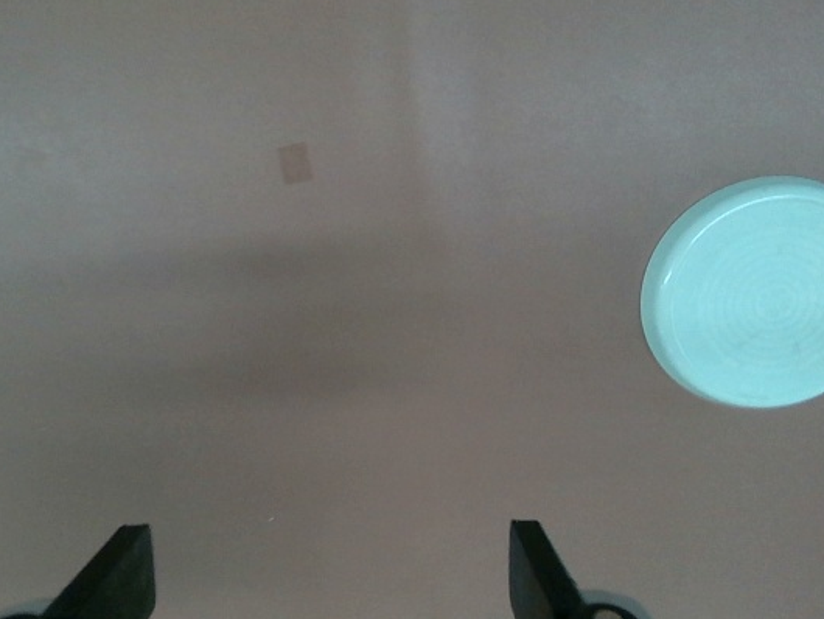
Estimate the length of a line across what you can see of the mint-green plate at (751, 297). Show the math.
Actual span ≈ 17.3 cm
Opposite edges: (752, 179), (752, 406)
Span in the image = 406 − 179 = 227 px
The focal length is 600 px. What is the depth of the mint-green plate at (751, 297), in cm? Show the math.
Distance from the camera = focal length × actual span ÷ span in the image = 600 × 17.3 ÷ 227 = 45.7 cm
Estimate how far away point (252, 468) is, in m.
0.542
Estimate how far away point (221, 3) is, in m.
0.455
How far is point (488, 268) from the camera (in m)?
0.478
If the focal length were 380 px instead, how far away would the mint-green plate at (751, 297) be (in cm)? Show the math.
Distance from the camera = focal length × actual span ÷ span in the image = 380 × 17.3 ÷ 227 = 29.0 cm
